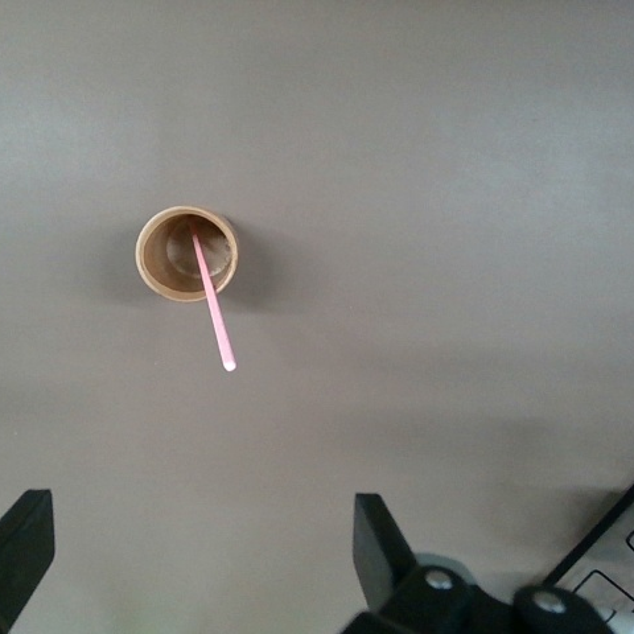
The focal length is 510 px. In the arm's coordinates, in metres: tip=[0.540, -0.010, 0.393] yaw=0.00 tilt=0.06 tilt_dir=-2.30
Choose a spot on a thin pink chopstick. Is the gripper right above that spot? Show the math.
Thin pink chopstick: at (226, 350)
Going straight down, the gripper lands at: (234, 363)
Offset right in the picture ≈ -0.006 m
Offset up in the picture ≈ 0.007 m
Picture right, in the arm's axes = (cos(yaw), sin(yaw)) = (cos(0.00), sin(0.00)) = (1.000, 0.000)
Picture up, in the arm's axes = (-sin(yaw), cos(yaw)) = (0.000, 1.000)
Move = offset right · picture right + offset up · picture up = -0.006 · (1.000, 0.000) + 0.007 · (0.000, 1.000) = (-0.006, 0.007) m
Goal = tip + move = (0.540, -0.010) + (-0.006, 0.007) = (0.534, -0.003) m
Distance to move = √((-0.006)² + 0.007²) = 0.009 m
Lined up (within 0.02 m)? 0.009 < 0.02, so yes
